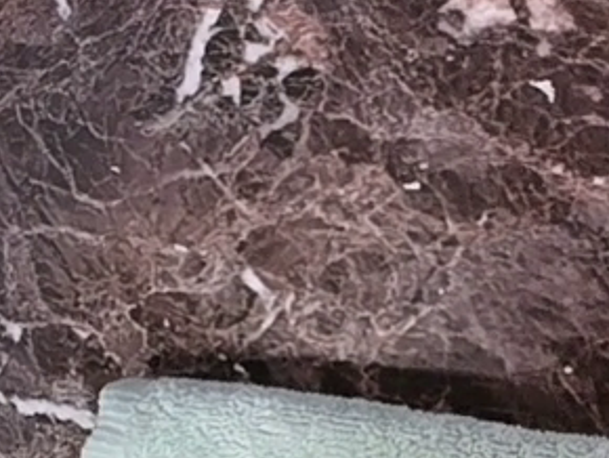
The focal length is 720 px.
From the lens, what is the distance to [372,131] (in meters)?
0.159

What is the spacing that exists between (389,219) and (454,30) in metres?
0.044

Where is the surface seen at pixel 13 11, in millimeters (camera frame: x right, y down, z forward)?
(-93, -74, 218)

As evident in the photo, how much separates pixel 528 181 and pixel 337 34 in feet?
0.180

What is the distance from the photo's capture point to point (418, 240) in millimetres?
154

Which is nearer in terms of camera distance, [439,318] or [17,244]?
[439,318]

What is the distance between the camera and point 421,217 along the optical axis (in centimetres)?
15.4

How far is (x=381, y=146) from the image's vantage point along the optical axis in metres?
0.158

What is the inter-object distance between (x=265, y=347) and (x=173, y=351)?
0.029 meters

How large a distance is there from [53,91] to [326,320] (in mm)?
111

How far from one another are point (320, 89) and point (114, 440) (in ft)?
0.330

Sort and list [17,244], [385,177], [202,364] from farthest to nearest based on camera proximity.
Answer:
[17,244] > [202,364] > [385,177]

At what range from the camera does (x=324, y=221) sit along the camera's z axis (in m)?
0.165

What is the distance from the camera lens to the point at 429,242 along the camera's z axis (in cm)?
15.3

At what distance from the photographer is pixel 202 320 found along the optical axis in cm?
18.1

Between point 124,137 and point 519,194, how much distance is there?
10.7cm

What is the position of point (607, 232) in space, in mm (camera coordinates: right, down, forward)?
(60, -1, 135)

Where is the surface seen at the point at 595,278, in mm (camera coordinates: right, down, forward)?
(58, 8, 136)

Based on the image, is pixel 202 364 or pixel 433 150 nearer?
pixel 433 150

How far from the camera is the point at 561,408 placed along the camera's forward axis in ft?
0.454

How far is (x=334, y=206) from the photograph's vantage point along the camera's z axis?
16.4 cm

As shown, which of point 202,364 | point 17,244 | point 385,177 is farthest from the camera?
point 17,244

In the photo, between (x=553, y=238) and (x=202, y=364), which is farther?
(x=202, y=364)
